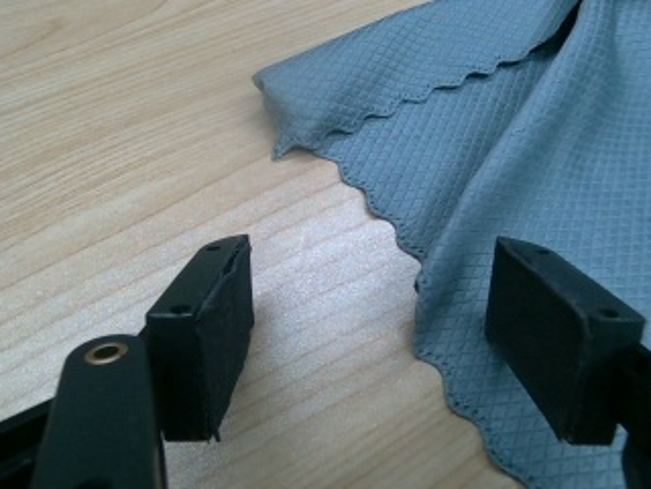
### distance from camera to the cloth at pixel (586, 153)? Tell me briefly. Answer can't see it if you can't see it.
Depth: 11.7 centimetres.

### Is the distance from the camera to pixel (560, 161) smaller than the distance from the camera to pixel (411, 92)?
Yes.

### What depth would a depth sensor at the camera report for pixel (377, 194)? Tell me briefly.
Estimated at 12.0 centimetres.

